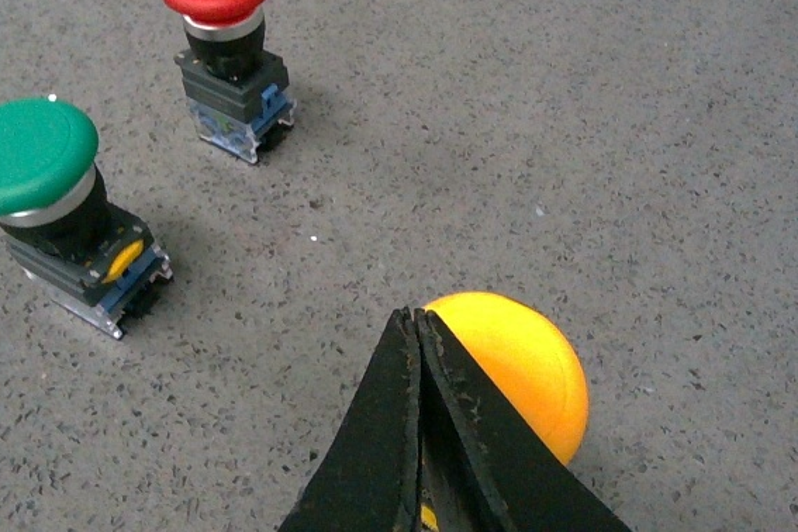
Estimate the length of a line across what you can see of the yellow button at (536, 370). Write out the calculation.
Physical span ≈ 3.3 cm
Endpoints: (468, 292), (586, 426)
Span in pixels = √((586 − 468)² + (426 − 292)²) = 179 px
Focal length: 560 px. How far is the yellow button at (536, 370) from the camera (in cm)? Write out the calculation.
Distance = focal length × physical span / span in pixels = 560 × 3.3 / 179 = 10.3 cm
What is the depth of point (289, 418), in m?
0.176
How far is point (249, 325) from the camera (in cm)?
19.6
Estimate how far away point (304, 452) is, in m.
0.170
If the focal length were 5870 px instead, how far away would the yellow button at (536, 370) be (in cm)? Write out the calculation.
Distance = focal length × physical span / span in pixels = 5870 × 3.3 / 179 = 108.2 cm
